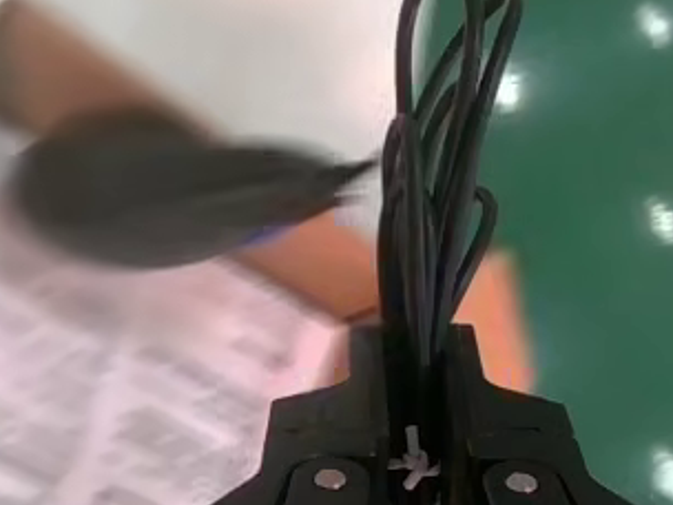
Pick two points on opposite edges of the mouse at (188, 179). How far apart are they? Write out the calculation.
Actual size ≈ 4.4 cm
Opposite edges: (167, 267), (201, 129)
Size in pixels = √((201 - 167)² + (267 - 129)²) = 142 px
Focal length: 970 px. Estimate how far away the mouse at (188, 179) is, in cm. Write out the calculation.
Distance from the camera = focal length · actual size / size in pixels = 970 · 4.4 / 142 = 30.1 cm
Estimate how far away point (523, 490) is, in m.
0.111
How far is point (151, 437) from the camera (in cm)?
31.5
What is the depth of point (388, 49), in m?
0.447
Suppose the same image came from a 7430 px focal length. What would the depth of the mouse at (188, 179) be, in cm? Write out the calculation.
Distance from the camera = focal length · actual size / size in pixels = 7430 · 4.4 / 142 = 230.2 cm
